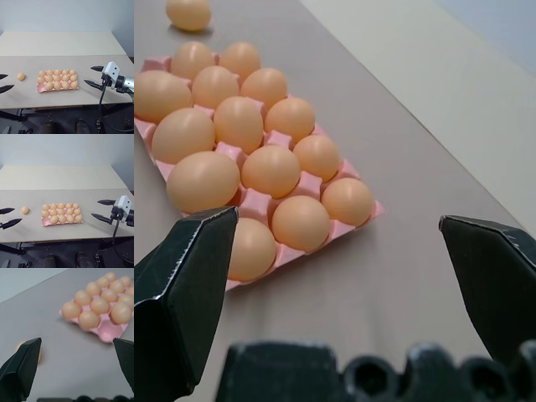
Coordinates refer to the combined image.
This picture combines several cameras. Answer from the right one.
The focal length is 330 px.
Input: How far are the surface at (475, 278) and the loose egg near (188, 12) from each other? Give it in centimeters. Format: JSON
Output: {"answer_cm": 42.5}
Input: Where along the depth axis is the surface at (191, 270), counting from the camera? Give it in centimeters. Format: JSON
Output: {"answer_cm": 6.3}
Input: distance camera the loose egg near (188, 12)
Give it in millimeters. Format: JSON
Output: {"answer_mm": 370}
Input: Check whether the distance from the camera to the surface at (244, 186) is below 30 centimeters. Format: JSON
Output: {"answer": true}
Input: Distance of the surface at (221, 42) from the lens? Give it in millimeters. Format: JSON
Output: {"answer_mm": 404}
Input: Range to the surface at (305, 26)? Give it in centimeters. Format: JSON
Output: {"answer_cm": 50.3}
